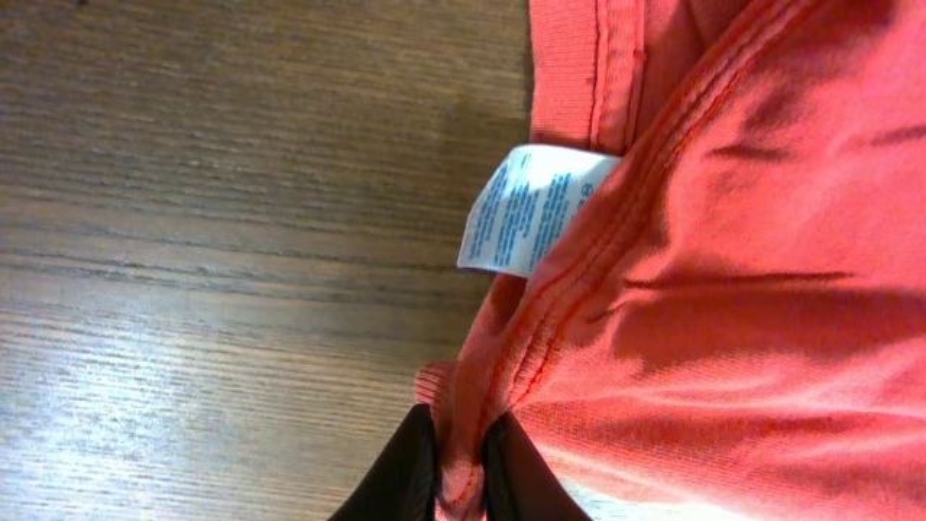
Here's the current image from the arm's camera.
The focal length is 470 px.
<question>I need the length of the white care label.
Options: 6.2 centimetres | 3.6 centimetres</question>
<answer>3.6 centimetres</answer>
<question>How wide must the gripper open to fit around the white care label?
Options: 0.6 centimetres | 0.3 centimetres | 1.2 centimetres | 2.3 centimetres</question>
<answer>2.3 centimetres</answer>
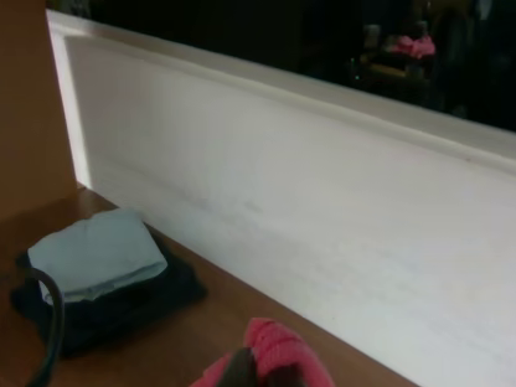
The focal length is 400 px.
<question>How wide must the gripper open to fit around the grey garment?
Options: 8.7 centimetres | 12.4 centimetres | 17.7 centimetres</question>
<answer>17.7 centimetres</answer>
